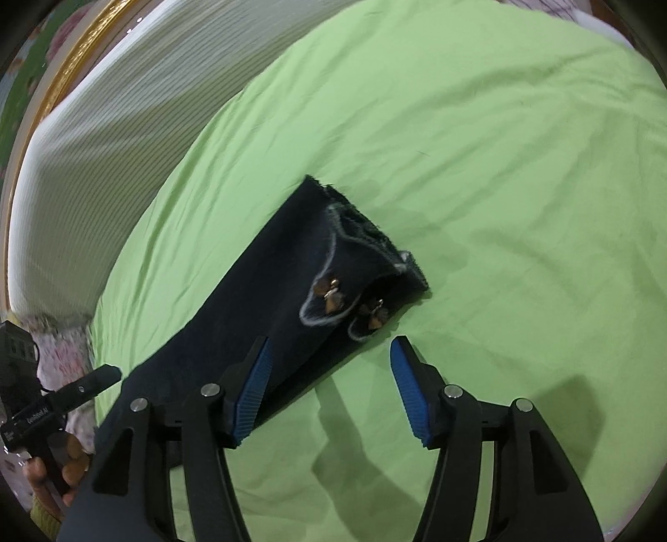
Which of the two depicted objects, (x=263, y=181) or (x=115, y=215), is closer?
(x=263, y=181)

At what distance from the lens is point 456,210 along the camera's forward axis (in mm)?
125

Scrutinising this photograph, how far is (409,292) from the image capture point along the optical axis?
0.392 ft

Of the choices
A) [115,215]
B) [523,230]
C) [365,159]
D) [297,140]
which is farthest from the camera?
[115,215]

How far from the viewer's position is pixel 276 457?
0.422 feet

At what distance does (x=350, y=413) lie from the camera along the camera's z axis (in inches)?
4.69

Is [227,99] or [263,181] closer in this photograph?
[263,181]

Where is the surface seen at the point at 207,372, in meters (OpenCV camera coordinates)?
(-0.099, 0.077, 0.179)

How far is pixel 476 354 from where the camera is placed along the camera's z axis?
9.9 cm

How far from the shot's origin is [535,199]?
0.336 ft

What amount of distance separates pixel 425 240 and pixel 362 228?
0.037m

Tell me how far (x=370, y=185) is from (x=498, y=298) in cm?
10.5

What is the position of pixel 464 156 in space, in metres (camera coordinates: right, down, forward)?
(0.083, -0.074, 0.132)

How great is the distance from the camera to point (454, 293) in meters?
0.114

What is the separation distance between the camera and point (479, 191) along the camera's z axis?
121 mm

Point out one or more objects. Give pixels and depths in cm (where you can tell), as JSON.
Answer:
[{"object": "wrinkled light green sheet", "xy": [500, 167], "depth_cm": 11.8}, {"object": "pants", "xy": [267, 292], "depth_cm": 16.4}, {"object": "white headboard", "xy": [104, 146]}]

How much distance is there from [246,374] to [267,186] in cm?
18.3

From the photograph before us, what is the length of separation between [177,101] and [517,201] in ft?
1.763
